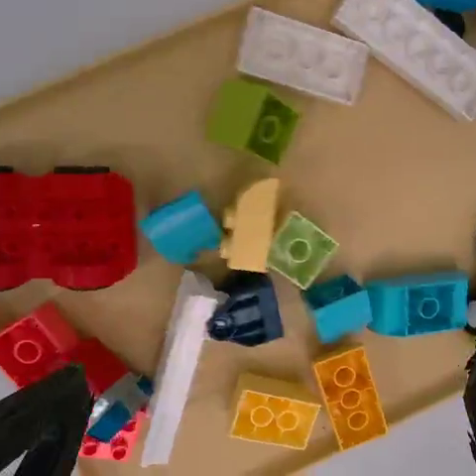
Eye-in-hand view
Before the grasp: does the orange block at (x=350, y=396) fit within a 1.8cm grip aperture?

Nope.

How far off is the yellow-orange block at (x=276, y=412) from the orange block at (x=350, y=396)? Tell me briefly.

Between the orange block at (x=350, y=396) and the yellow-orange block at (x=276, y=412), the distance is 4.7cm.

